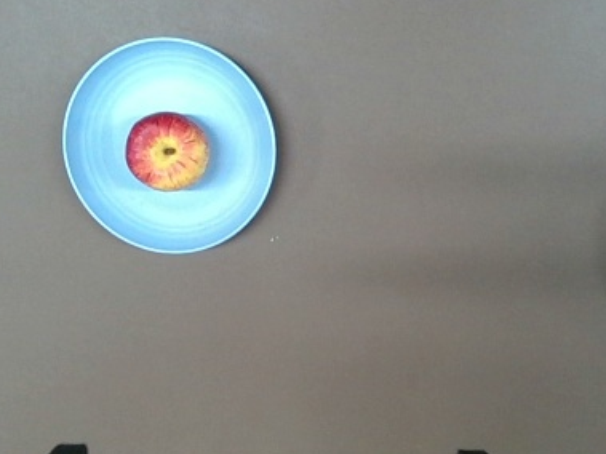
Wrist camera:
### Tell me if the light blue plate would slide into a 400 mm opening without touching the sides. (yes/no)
Yes

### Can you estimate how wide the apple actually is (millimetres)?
71

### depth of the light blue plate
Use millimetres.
575

